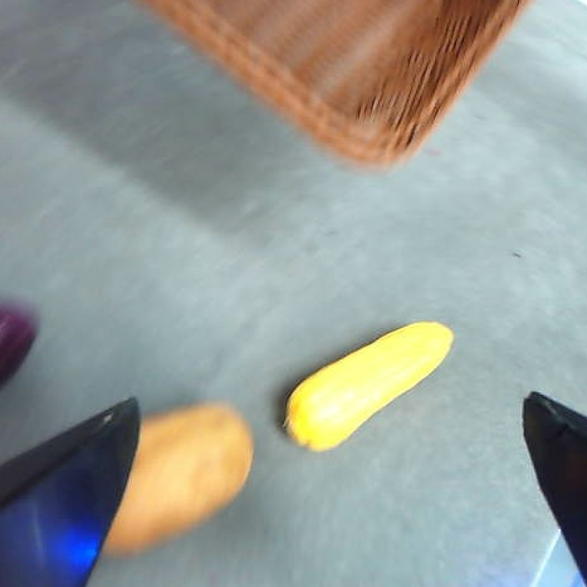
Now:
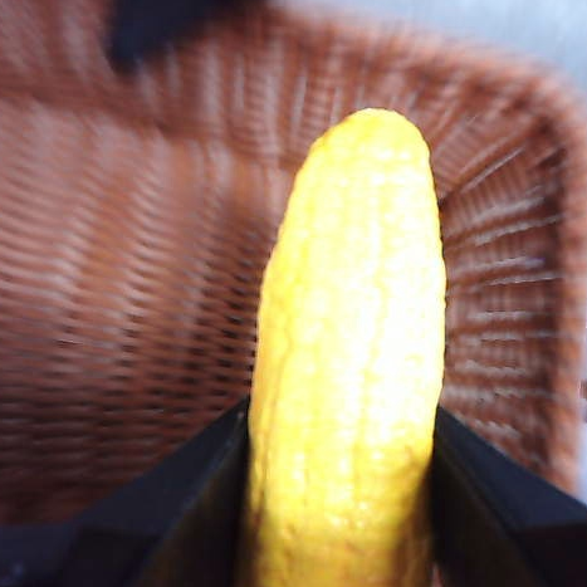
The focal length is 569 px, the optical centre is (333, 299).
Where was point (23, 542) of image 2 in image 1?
on the gripper
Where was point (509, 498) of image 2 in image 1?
on the gripper
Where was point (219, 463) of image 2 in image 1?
on the gripper
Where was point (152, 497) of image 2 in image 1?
on the gripper
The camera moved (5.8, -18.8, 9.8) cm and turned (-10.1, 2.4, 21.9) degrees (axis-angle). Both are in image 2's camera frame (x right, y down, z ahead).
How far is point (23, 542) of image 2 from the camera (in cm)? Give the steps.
In image 1: it moves with the camera, so can't triangulate
Depth ~ 5.6 cm
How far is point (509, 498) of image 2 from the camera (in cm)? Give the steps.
In image 1: it moves with the camera, so can't triangulate
Depth ~ 8.5 cm
